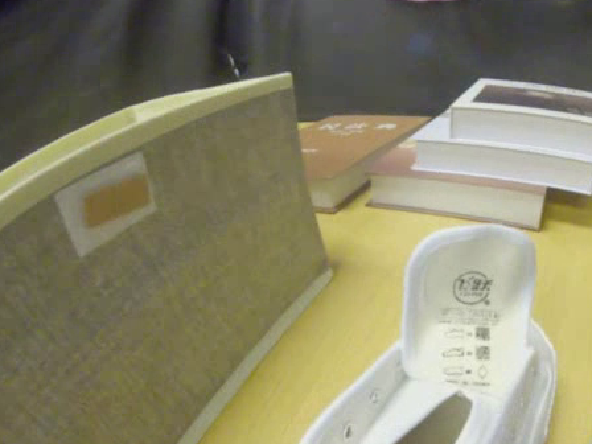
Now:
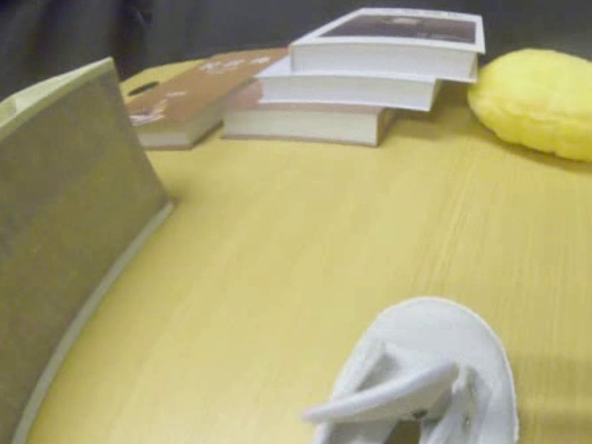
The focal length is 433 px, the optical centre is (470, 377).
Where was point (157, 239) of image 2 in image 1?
[310, 304]
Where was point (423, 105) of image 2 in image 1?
[586, 187]
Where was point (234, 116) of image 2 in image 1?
[383, 182]
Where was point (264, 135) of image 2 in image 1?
[416, 207]
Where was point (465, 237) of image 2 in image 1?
out of view
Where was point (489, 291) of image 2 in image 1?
out of view
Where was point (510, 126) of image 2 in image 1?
out of view
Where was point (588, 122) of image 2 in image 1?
out of view
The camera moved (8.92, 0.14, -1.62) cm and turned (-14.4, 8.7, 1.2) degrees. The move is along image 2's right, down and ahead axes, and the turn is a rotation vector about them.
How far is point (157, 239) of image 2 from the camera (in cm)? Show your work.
Same point in image 1: (310, 304)
Lens distortion: too large to triangulate
Estimated depth ≈ 25.4 cm
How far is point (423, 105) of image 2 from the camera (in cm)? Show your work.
Same point in image 1: (586, 187)
Lens distortion: too large to triangulate
Estimated depth ≈ 30.6 cm
